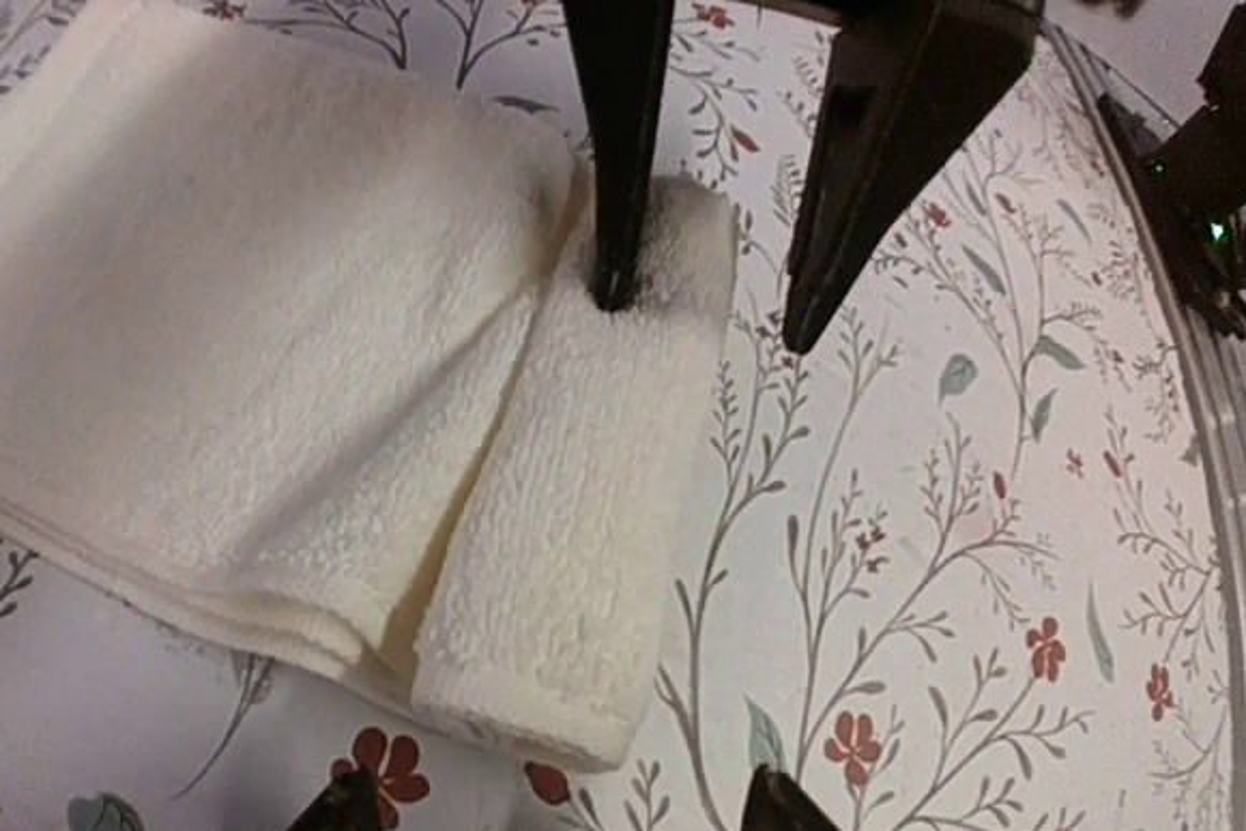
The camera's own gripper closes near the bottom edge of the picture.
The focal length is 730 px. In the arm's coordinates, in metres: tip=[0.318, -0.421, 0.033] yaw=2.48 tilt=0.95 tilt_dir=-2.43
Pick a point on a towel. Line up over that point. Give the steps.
Towel: at (239, 329)
Going straight down, the gripper lands at: (523, 803)
Error right in the picture ~ -0.060 m
Error up in the picture ~ 0.082 m
Picture right, in the arm's axes = (cos(yaw), sin(yaw)) = (cos(2.48), sin(2.48)) = (-0.789, 0.614)
Picture up, in the arm's axes = (-sin(yaw), cos(yaw)) = (-0.614, -0.789)
Move = error right * picture right + error up * picture up = -0.060 * (-0.789, 0.614) + 0.082 * (-0.614, -0.789) = (-0.003, -0.102) m
Target = tip + move = (0.318, -0.421) + (-0.003, -0.102) = (0.315, -0.523) m
Length of the move = sqrt((-0.003)**2 + (-0.102)**2) = 0.102 m
Already lined up (within 0.02 m)? 0.102 >= 0.02, so no
